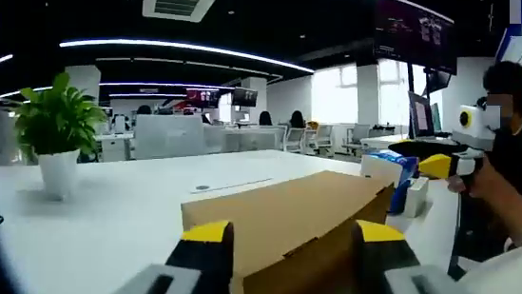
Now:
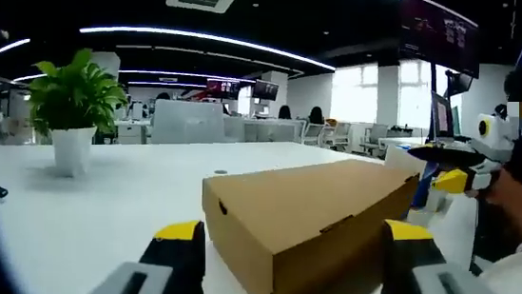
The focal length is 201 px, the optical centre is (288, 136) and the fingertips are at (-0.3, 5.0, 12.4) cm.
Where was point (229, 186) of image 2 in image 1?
[206, 210]
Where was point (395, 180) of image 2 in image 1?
[368, 192]
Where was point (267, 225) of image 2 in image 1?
[245, 247]
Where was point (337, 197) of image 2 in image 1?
[313, 211]
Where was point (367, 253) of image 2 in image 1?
[343, 259]
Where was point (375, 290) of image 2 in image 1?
out of view
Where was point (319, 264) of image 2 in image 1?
[297, 276]
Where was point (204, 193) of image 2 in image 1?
[184, 218]
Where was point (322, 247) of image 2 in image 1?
[291, 265]
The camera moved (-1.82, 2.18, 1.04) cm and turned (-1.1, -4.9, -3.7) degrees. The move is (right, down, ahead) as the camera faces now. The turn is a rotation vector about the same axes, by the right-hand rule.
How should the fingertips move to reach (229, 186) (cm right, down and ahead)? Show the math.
Match in image 1: (206, 210)
Lens distortion: too large to triangulate
Estimated depth ≈ 21.1 cm
Right of the camera ≈ -6.5 cm
Down from the camera ≈ 5.4 cm
Offset = (right, down, depth) - fingertips = (-6.5, 5.4, 21.1) - (-0.3, 5.0, 12.4) = (-6.2, 0.4, 8.7) cm
Between the fingers? no
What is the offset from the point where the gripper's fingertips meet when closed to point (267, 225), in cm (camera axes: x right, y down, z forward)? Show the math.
Match in image 1: (245, 247)
Lens distortion: too large to triangulate
Estimated depth ≈ 13.7 cm
Right of the camera ≈ -1.5 cm
Down from the camera ≈ 6.6 cm
Offset = (right, down, depth) - fingertips = (-1.5, 6.6, 13.7) - (-0.3, 5.0, 12.4) = (-1.2, 1.6, 1.3) cm
Between the fingers? maybe
